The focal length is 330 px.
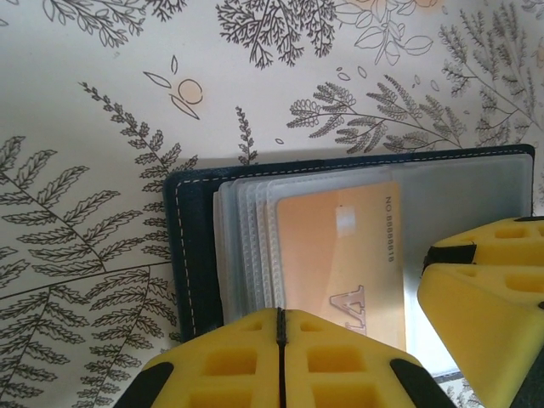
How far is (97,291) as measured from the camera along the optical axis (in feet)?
0.293

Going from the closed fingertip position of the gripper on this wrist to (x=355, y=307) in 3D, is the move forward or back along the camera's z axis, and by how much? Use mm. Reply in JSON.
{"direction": "forward", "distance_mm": 24}

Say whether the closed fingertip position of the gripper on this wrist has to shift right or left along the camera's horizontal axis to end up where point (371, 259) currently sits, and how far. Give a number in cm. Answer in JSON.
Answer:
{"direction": "right", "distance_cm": 3.3}

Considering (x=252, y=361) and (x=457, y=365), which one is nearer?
(x=252, y=361)

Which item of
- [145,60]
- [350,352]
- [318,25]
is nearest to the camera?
[350,352]

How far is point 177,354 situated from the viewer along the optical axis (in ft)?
0.220

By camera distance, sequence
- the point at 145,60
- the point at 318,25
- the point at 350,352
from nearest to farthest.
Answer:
the point at 350,352 < the point at 145,60 < the point at 318,25

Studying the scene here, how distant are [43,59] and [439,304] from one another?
0.430 feet

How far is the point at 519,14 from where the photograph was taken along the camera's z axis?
0.633ft

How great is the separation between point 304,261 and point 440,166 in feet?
0.239

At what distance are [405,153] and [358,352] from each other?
9.9 centimetres

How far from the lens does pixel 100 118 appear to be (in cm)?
8.7

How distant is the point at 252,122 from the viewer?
11.0 centimetres

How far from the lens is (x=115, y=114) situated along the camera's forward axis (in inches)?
3.49

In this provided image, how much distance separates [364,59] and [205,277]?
4.10 inches

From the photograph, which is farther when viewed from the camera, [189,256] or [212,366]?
[189,256]

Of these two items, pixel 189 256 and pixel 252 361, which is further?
pixel 189 256

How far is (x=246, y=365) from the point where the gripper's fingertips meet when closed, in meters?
0.024

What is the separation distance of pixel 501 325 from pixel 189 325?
0.085 m

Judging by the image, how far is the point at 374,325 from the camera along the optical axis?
0.402 ft

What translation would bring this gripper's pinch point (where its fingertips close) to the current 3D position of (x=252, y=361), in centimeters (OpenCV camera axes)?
(-0.7, -0.1, -2.3)

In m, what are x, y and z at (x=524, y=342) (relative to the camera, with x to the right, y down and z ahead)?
(0.060, 0.033, 0.079)

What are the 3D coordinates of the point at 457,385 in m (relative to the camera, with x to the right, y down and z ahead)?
(0.102, 0.101, 0.183)

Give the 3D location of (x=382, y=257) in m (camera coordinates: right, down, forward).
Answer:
(0.040, 0.020, 0.123)

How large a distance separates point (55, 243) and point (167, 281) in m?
0.031

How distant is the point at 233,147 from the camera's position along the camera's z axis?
0.351 ft

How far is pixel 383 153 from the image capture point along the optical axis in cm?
14.2
